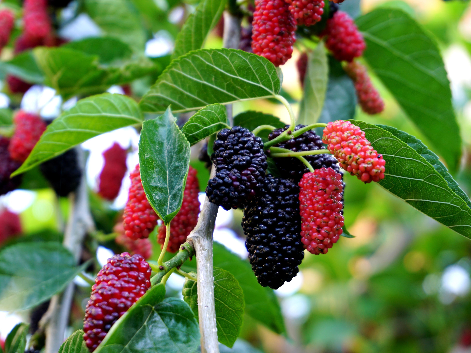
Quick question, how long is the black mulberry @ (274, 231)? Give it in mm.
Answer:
It measures roughly 29 mm.
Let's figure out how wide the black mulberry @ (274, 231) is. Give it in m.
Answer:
I'd say 0.015 m.
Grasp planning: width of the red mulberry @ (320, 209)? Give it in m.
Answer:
Around 0.011 m, I'd say.
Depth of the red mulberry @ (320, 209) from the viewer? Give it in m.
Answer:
I'd say 0.160 m.
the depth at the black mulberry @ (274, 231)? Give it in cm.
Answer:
It's roughly 16.4 cm from the lens.
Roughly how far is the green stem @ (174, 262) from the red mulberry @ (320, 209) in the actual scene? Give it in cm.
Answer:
That's roughly 4.0 cm.
